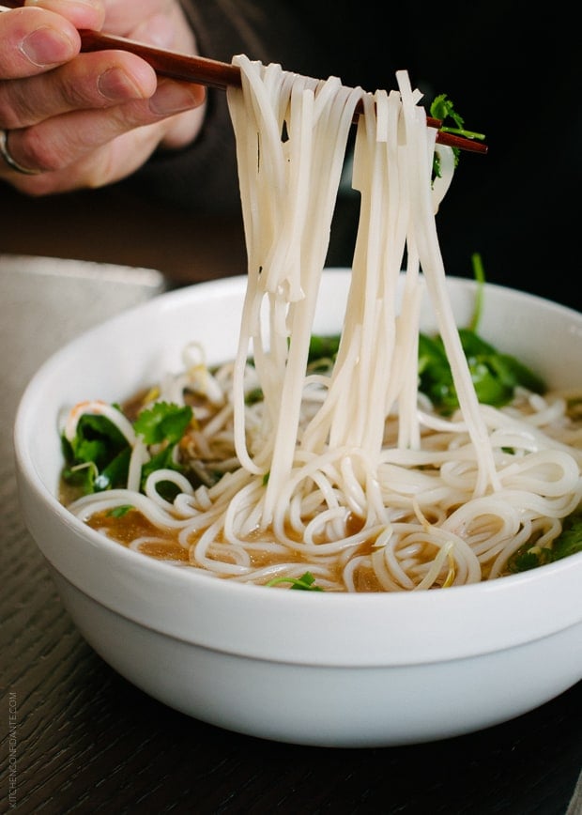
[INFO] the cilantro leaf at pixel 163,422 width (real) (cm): 2
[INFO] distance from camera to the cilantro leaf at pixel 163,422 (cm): 47
